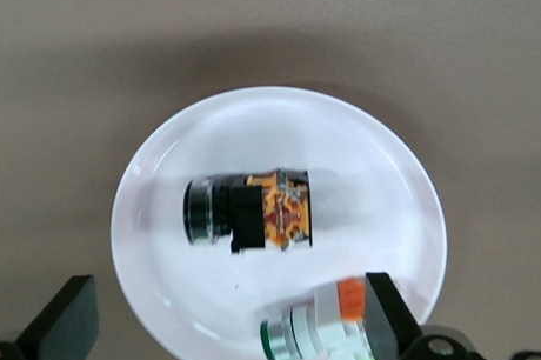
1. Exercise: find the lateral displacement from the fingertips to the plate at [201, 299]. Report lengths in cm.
Left by 2.4cm
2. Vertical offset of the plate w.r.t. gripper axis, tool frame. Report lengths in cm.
Down by 6.6cm
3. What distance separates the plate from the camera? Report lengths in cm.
27.9cm
